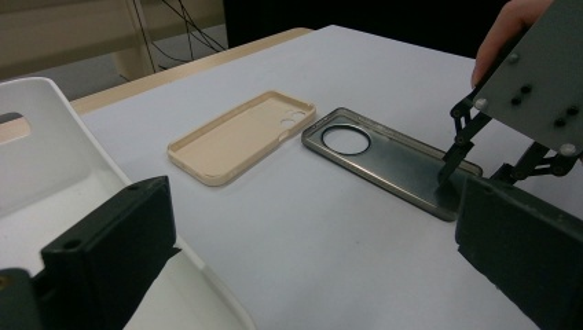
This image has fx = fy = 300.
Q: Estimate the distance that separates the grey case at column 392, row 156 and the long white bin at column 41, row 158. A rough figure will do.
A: 0.32 m
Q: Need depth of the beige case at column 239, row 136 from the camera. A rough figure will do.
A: 0.33 m
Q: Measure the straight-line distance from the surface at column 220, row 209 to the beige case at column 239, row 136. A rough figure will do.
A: 0.11 m
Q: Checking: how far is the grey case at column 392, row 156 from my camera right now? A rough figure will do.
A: 0.31 m
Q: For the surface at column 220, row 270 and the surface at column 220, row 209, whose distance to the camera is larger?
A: the surface at column 220, row 209
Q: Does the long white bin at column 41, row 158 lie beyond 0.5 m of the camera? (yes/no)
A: no
